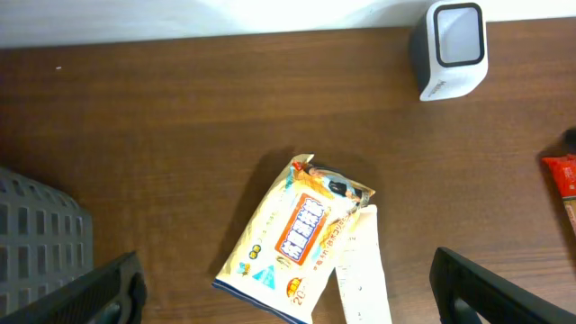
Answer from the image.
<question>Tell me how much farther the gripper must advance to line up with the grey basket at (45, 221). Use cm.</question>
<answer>About 17.3 cm</answer>
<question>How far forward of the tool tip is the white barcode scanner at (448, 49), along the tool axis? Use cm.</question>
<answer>About 36.4 cm</answer>
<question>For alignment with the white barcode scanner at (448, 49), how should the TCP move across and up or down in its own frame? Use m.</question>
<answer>0.222 m to the right; 0.036 m up</answer>
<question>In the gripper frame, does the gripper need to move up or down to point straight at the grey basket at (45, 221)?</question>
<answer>Down</answer>
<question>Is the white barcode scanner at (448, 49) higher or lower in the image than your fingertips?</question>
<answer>Higher</answer>
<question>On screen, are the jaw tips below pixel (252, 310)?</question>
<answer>No</answer>
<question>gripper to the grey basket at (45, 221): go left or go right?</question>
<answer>Left</answer>
